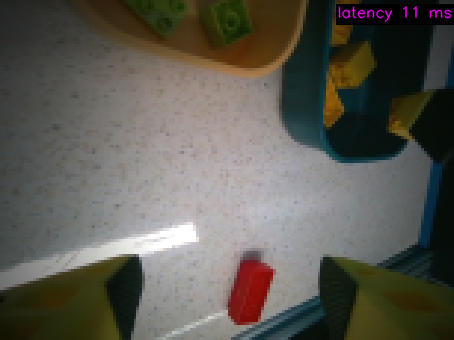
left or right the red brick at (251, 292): right
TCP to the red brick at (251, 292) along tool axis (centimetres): 13.6
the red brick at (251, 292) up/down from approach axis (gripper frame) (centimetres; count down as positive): 17.9
